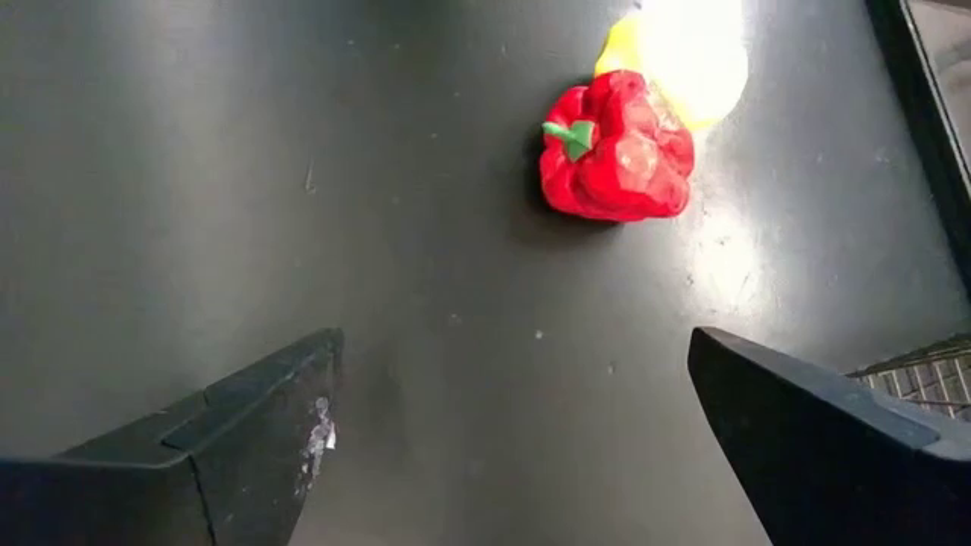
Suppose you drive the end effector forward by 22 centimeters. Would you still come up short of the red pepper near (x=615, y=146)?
no
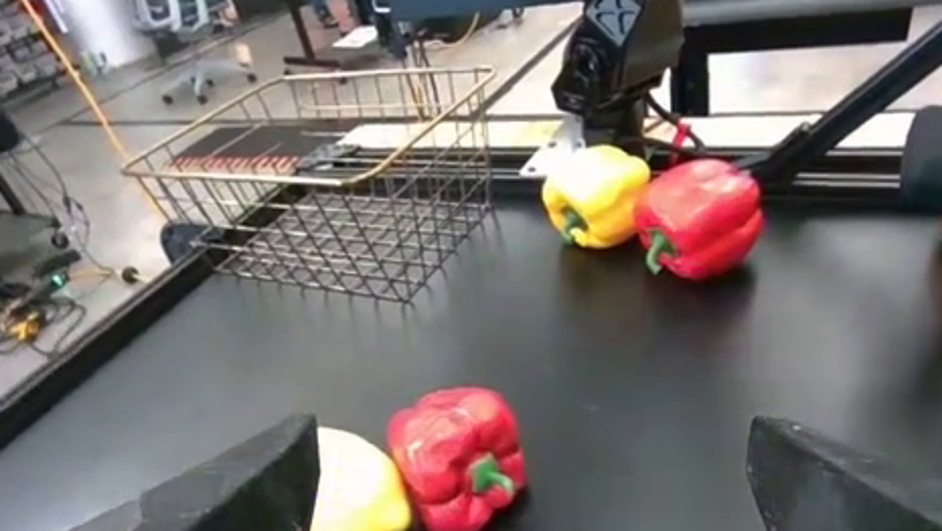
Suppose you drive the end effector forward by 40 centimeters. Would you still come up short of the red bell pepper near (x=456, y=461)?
no
